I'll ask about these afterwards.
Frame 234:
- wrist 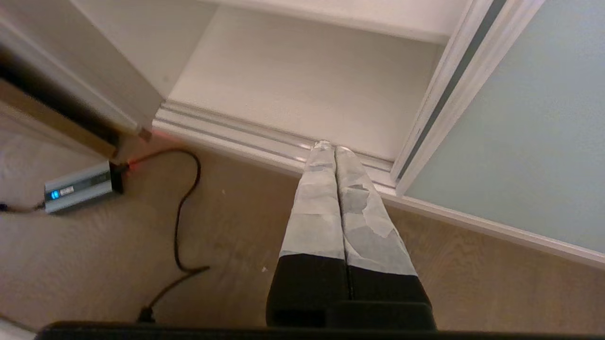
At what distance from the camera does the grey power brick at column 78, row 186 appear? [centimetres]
93.7 cm
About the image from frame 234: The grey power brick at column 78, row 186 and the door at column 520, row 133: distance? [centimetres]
112.8 cm
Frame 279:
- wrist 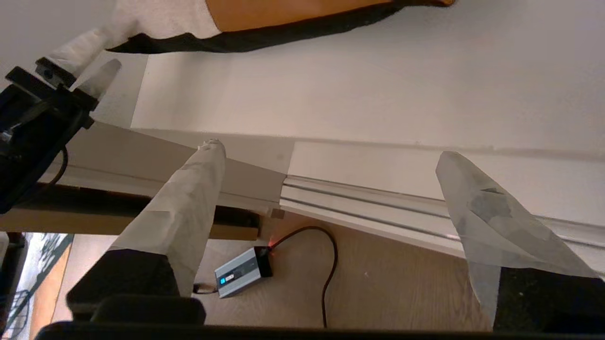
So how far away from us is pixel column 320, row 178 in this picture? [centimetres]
84.9 cm
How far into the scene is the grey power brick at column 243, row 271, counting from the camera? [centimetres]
98.5 cm
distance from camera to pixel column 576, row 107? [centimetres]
16.8 cm
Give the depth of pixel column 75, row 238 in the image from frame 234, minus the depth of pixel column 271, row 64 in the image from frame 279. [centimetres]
59.6 cm
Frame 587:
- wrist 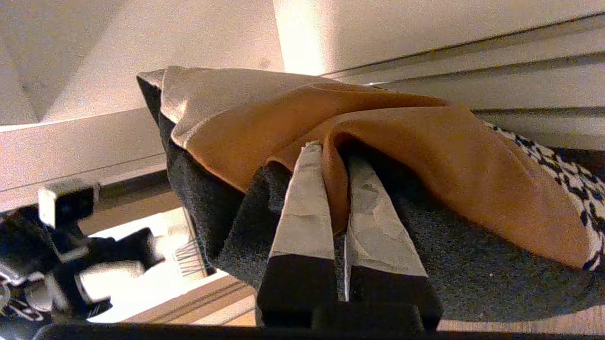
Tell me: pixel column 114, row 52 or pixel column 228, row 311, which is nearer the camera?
Pixel column 114, row 52
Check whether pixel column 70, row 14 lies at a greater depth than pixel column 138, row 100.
No
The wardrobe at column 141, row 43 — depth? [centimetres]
52.0 cm
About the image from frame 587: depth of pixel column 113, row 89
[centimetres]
52.0 cm
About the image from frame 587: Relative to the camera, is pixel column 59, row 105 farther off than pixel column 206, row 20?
No
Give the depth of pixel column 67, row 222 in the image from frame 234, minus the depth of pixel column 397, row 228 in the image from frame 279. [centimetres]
25.5 cm
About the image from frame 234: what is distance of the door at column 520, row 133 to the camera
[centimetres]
40.8 cm
